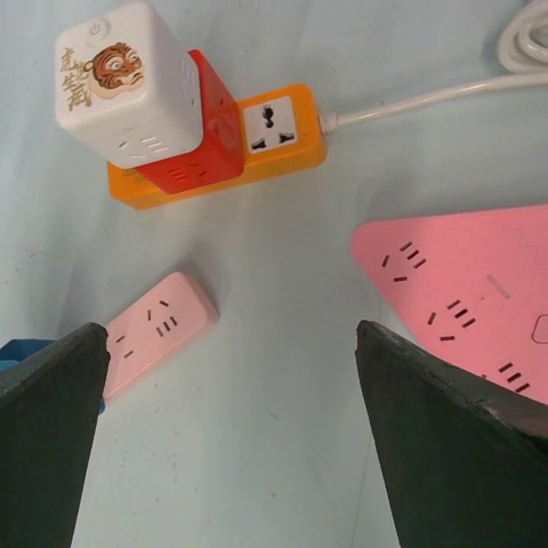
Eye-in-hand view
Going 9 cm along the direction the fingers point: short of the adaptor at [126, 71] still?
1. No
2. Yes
2
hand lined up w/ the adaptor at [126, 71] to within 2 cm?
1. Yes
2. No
2
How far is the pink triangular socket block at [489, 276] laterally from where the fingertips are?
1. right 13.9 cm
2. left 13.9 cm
1
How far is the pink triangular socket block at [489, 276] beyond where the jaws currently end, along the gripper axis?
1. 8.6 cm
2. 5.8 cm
1
